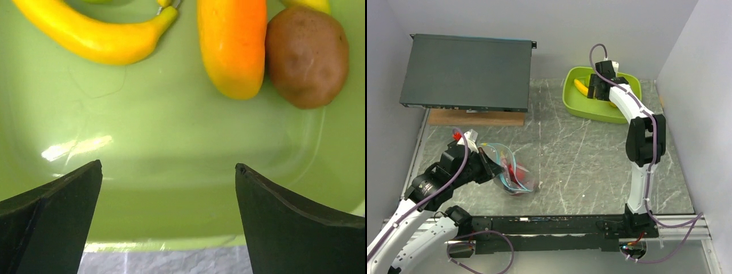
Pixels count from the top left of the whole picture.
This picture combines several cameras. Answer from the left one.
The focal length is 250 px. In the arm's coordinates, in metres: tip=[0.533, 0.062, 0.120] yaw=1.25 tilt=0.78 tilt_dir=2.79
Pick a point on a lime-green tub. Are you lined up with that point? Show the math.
Lime-green tub: at (157, 171)
Where the gripper would land, going straight down: (168, 144)
Gap right in the image ≈ -0.011 m
Gap up in the image ≈ -0.029 m
Image right, in the arm's axes = (cos(yaw), sin(yaw)) = (cos(1.25), sin(1.25)) = (0.315, 0.949)
Image up, in the arm's axes = (-sin(yaw), cos(yaw)) = (-0.949, 0.315)
Move = gap right × image right + gap up × image up = -0.011 × (0.315, 0.949) + (-0.029) × (-0.949, 0.315) = (0.024, -0.020) m
Target = tip + move = (0.533, 0.062) + (0.024, -0.020) = (0.557, 0.042) m
Length of the move = √(0.024² + (-0.020)²) = 0.031 m
Lined up (within 0.02 m)? 0.031 ≥ 0.02, so no
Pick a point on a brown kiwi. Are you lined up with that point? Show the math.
Brown kiwi: at (305, 53)
Where the gripper would land, going straight down: (168, 144)
Gap right in the image ≈ 0.112 m
Gap up in the image ≈ 0.079 m
Image right, in the arm's axes = (cos(yaw), sin(yaw)) = (cos(1.25), sin(1.25)) = (0.315, 0.949)
Image up, in the arm's axes = (-sin(yaw), cos(yaw)) = (-0.949, 0.315)
Move = gap right × image right + gap up × image up = 0.112 × (0.315, 0.949) + 0.079 × (-0.949, 0.315) = (-0.040, 0.131) m
Target = tip + move = (0.533, 0.062) + (-0.040, 0.131) = (0.493, 0.193) m
Length of the move = √((-0.040)² + 0.131²) = 0.137 m
Lined up (within 0.02 m)? 0.137 ≥ 0.02, so no
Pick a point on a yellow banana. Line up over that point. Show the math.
Yellow banana: at (94, 34)
Where the gripper would land, going straight down: (168, 144)
Gap right in the image ≈ -0.061 m
Gap up in the image ≈ 0.097 m
Image right, in the arm's axes = (cos(yaw), sin(yaw)) = (cos(1.25), sin(1.25)) = (0.315, 0.949)
Image up, in the arm's axes = (-sin(yaw), cos(yaw)) = (-0.949, 0.315)
Move = gap right × image right + gap up × image up = -0.061 × (0.315, 0.949) + 0.097 × (-0.949, 0.315) = (-0.111, -0.027) m
Target = tip + move = (0.533, 0.062) + (-0.111, -0.027) = (0.422, 0.035) m
Length of the move = √((-0.111)² + (-0.027)²) = 0.114 m
Already lined up (within 0.02 m)? 0.114 ≥ 0.02, so no
